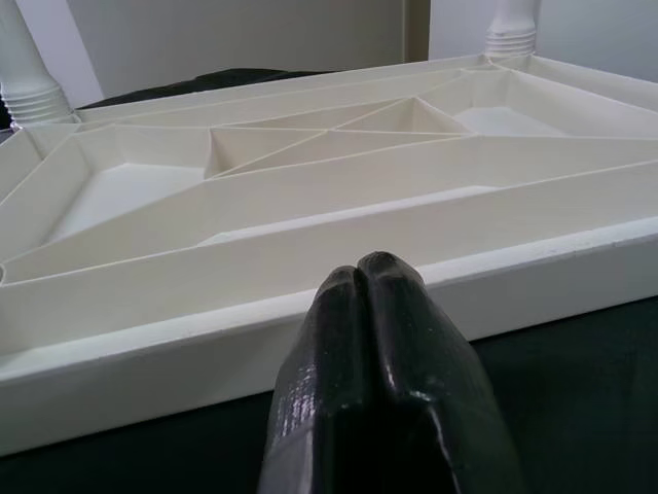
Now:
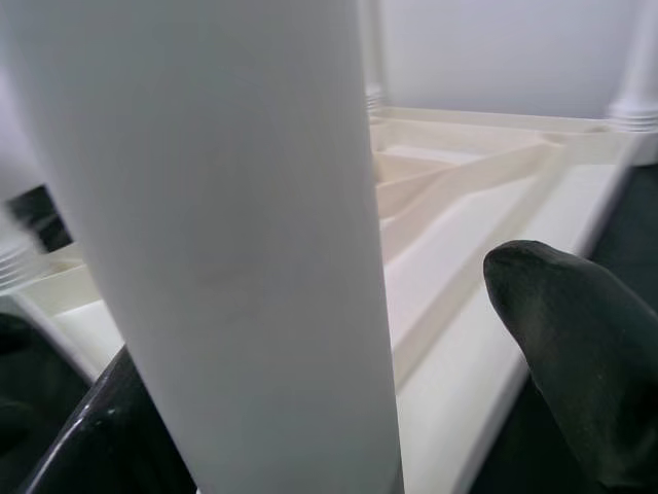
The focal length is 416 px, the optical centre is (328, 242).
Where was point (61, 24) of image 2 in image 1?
out of view
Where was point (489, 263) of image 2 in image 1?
on the gripper
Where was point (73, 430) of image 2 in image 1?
on the gripper
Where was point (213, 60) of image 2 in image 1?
out of view
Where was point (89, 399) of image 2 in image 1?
on the gripper
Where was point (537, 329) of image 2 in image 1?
on the gripper
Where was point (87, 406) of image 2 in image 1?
on the gripper
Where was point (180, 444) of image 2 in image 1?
out of view
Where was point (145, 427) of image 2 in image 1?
on the gripper
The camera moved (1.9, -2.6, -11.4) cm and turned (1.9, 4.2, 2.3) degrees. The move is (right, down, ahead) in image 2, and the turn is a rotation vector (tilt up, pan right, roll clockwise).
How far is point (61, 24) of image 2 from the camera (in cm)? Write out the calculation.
Same point in image 1: out of view, so can't triangulate
Depth ≈ 5.1 cm
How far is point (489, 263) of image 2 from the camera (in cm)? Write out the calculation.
Same point in image 1: it moves with the camera, so can't triangulate
Depth ≈ 9.8 cm
